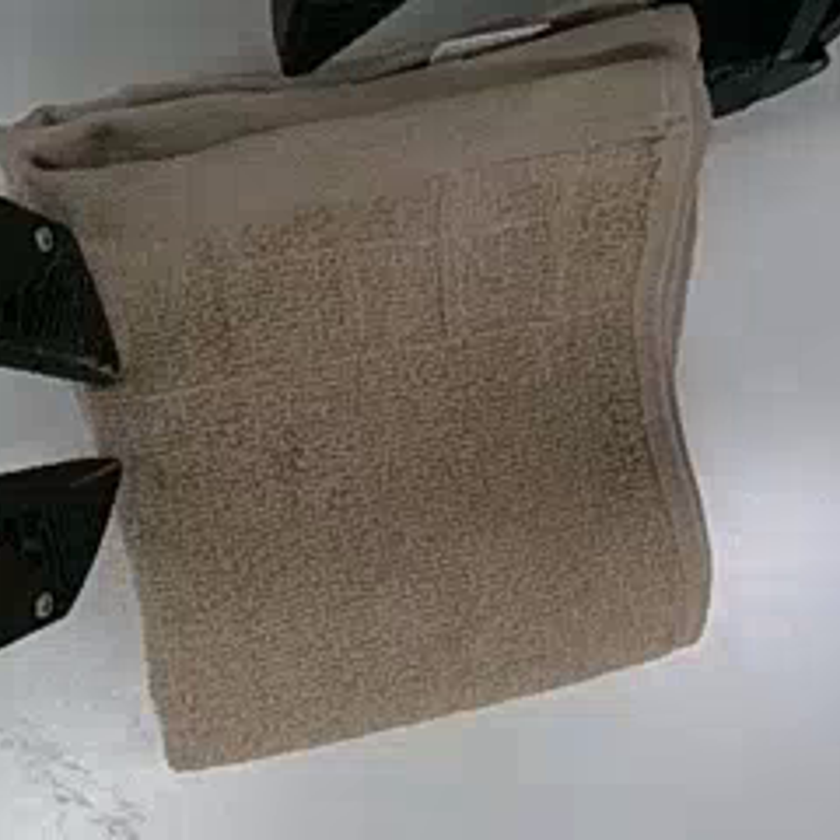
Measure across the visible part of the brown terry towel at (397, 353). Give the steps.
True span ≈ 18.7 cm
Edges: (341, 71), (468, 709)
Apparent span = sqrt((468 - 341)^2 + (709 - 71)^2) = 651 px
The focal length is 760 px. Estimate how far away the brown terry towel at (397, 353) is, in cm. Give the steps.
Depth = focal length * true span / apparent span = 760 * 18.7 / 651 = 21.8 cm
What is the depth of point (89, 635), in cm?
24.8
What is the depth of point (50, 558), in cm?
16.2
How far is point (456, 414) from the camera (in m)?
0.23
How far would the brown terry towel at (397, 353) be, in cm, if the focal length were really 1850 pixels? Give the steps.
Depth = focal length * true span / apparent span = 1850 * 18.7 / 651 = 53.1 cm
